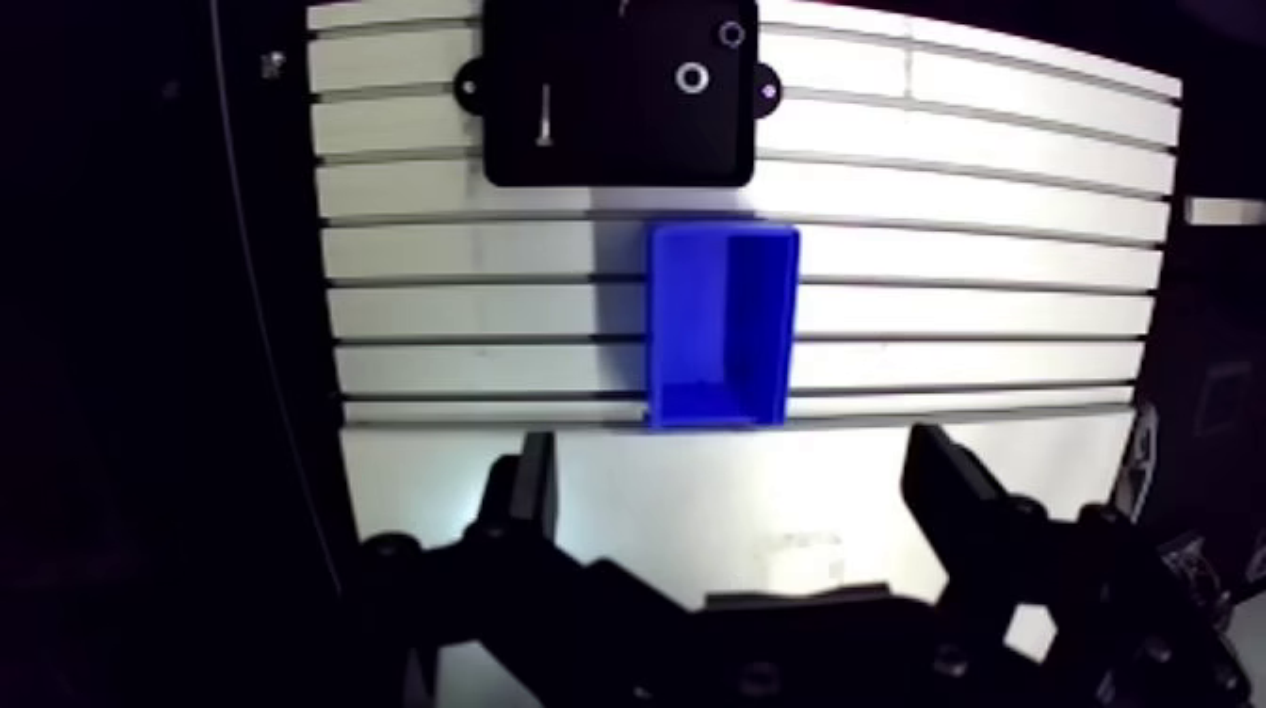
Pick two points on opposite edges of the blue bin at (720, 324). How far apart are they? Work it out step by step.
Physical size ≈ 10.9 cm
Opposite edges: (645, 324), (794, 327)
Apparent size = √((794 - 645)² + (327 - 324)²) = 149 px
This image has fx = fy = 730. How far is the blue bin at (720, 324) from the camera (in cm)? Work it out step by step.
Depth = focal length × physical size / apparent size = 730 × 10.9 / 149 = 53.4 cm
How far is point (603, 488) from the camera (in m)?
0.62
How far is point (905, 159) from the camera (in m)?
0.53
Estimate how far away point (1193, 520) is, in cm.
188.4
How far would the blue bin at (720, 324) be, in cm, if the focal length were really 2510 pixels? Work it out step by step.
Depth = focal length × physical size / apparent size = 2510 × 10.9 / 149 = 183.6 cm
